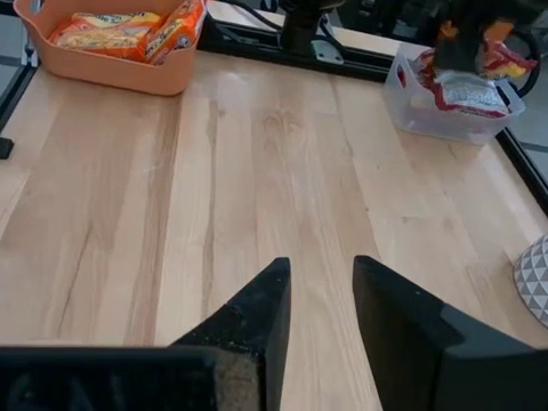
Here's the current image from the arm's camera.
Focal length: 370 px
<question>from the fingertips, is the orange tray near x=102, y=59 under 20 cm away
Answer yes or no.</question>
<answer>No.</answer>
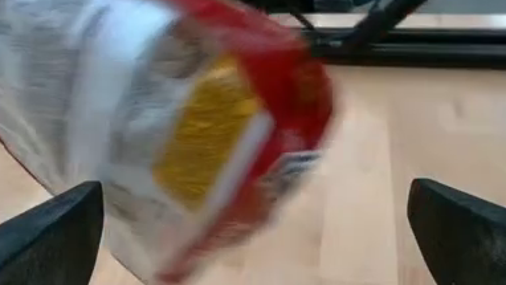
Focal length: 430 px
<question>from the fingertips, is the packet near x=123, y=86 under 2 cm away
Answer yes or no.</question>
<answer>No.</answer>
